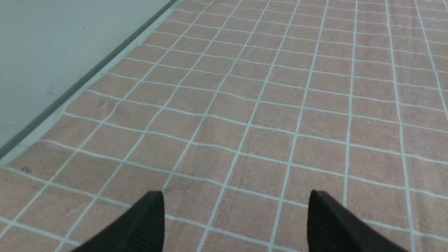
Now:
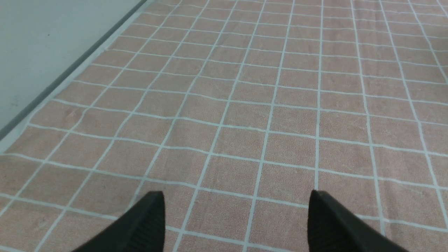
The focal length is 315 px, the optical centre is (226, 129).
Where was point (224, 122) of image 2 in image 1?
[253, 122]
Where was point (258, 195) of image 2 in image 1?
[285, 198]
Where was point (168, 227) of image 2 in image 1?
[194, 223]
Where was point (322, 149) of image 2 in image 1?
[353, 156]
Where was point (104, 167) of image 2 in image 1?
[134, 159]
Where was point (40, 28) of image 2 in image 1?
[78, 21]
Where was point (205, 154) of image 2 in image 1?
[233, 153]
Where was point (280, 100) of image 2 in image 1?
[310, 104]
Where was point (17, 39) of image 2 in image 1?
[56, 30]
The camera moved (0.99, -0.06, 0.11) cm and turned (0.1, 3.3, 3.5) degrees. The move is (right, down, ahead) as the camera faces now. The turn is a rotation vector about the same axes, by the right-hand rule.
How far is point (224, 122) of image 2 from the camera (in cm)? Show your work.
Match in image 1: (253, 122)
Lens distortion: small
Corrected for the turn = (253, 122) rotated by (-0.1, -3.3, -3.5) degrees = (234, 121)
Disparity in x = 234 - 224 = 10 px
Pixels from centre = 234 - 226 = 8 px
Depth = (focal length * move right - pixels from centre * move ahead) / disparity = (315 * 0.99 - 8 * 0.11) / 10 = (311.85 - 0.88) / 10 = 310.97 / 10 = 31.1 cm
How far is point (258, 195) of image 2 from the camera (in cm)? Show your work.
Match in image 1: (285, 198)
Lens distortion: small
Corrected for the turn = (285, 198) rotated by (-0.1, -3.3, -3.5) degrees = (270, 195)
Disparity in x = 270 - 258 = 12 px
Pixels from centre = 270 - 226 = 44 px
Depth = (focal length * move right - pixels from centre * move ahead) / disparity = (315 * 0.99 - 44 * 0.11) / 12 = (311.85 - 4.84) / 12 = 307.01 / 12 = 25.6 cm
